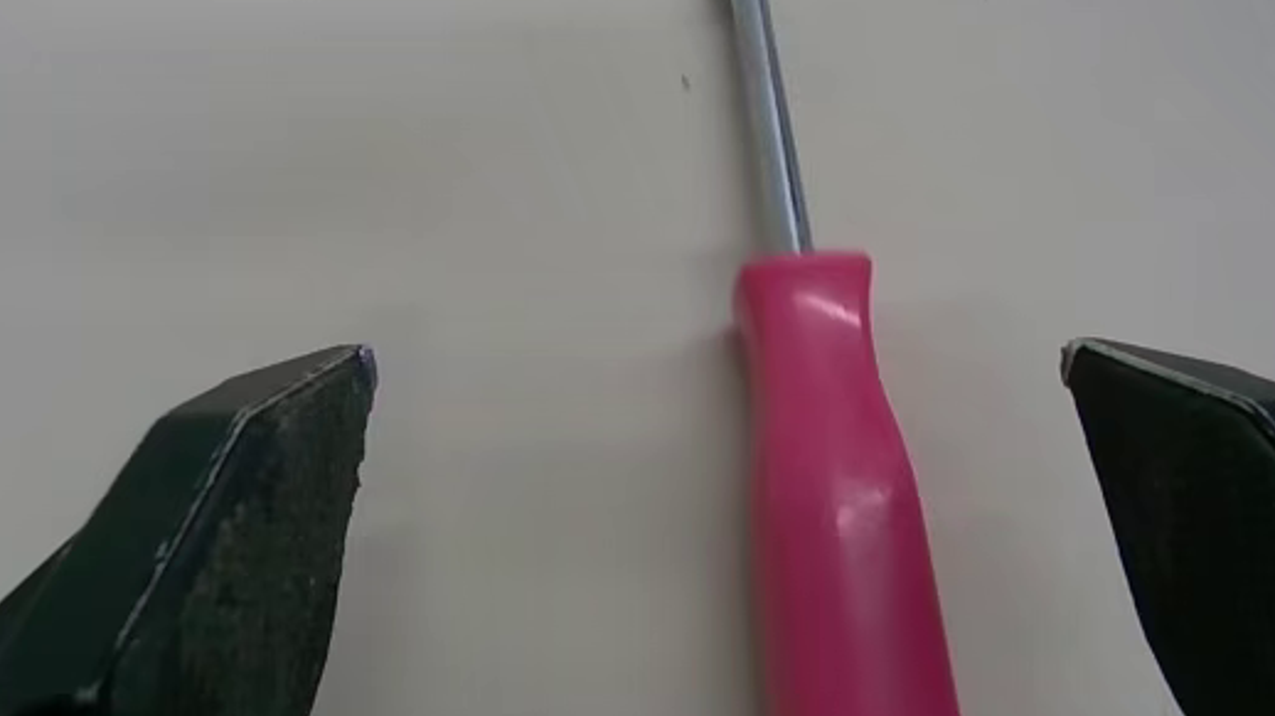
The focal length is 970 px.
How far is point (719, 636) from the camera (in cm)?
12.6
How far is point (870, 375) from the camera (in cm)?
12.7
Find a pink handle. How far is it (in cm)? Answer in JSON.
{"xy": [855, 589], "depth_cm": 11.3}
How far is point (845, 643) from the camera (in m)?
0.11
